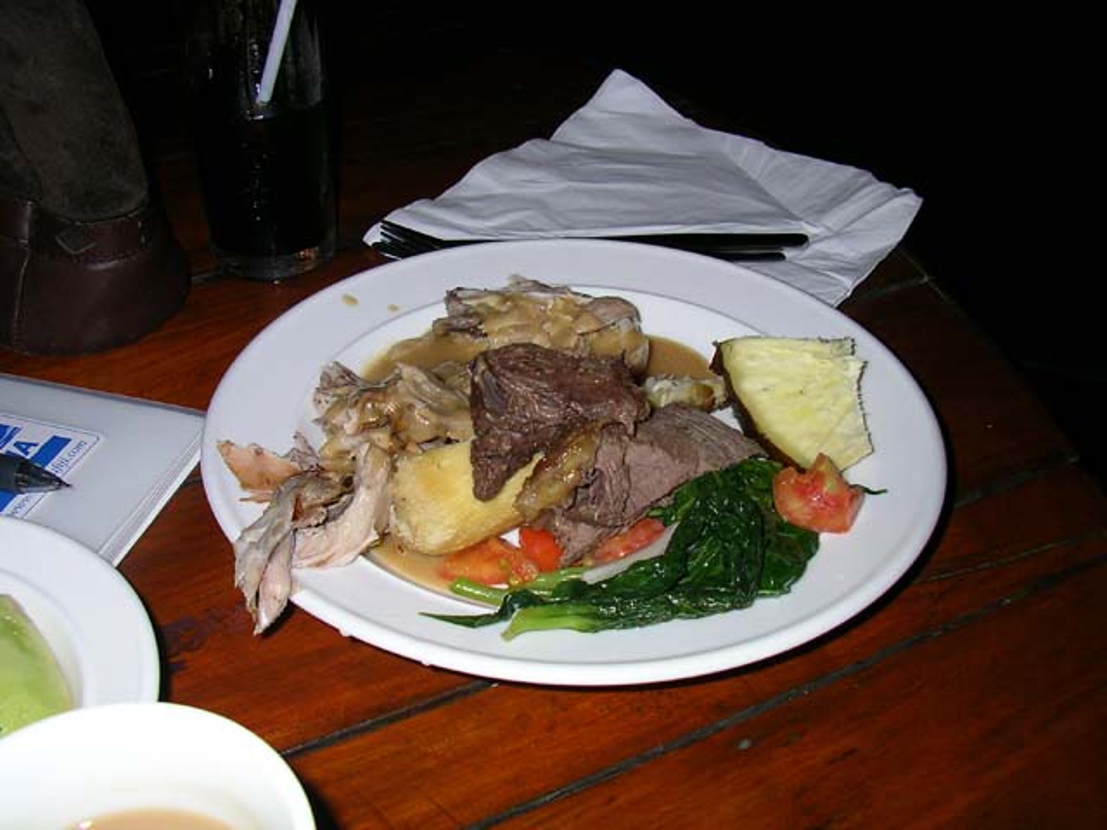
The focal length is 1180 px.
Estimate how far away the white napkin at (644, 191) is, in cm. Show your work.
Edge pixels: (395, 209), (875, 268)
True size: about 26.6 cm
Size in pixels = sqrt((875 - 395)^2 + (268 - 209)^2) = 484 px
Depth = focal length * true size / size in pixels = 1180 * 26.6 / 484 = 64.9 cm
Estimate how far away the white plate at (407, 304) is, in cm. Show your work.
Edge pixels: (201, 464), (945, 464)
True size: about 28.8 cm
Size in pixels = 945 - 201 = 744 px
Depth = focal length * true size / size in pixels = 1180 * 28.8 / 744 = 45.7 cm
